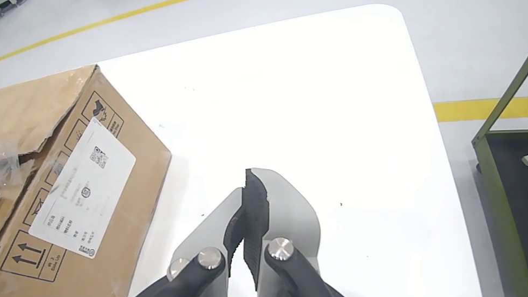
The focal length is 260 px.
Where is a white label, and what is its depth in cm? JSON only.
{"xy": [83, 183], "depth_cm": 25.9}
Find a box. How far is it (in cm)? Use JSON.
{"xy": [20, 107], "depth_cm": 27.5}
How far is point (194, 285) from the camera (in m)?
0.076
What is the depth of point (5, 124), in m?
0.266
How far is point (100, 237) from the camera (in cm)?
27.6
